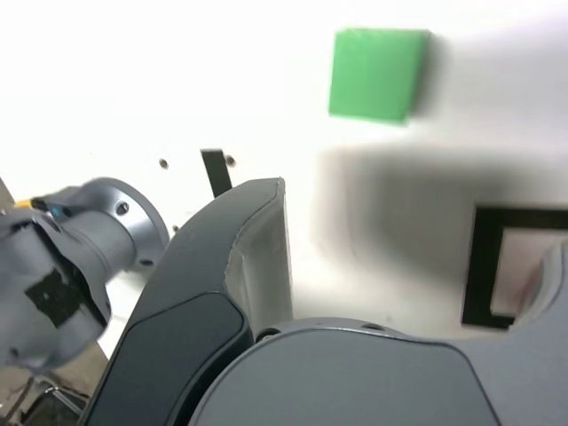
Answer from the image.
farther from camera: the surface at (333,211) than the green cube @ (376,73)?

Yes

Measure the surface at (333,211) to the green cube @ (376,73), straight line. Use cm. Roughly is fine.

About 11 centimetres apart.

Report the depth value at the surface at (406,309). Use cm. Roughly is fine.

The depth is 28 centimetres.

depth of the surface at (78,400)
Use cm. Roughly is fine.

166 centimetres, roughly.

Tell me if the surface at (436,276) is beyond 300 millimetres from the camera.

No

